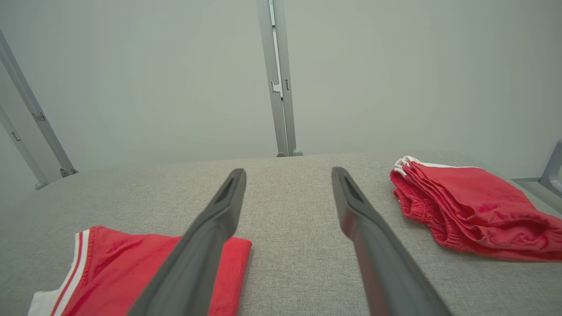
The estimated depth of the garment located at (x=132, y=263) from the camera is 9.1 in.
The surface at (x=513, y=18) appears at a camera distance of 23.2 in.
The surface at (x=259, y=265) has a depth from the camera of 9.7 in.
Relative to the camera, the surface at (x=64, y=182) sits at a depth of 21.2 in.
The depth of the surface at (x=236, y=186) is 3.7 in.
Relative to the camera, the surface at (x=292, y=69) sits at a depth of 28.3 in.
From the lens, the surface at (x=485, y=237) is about 7.8 in away.
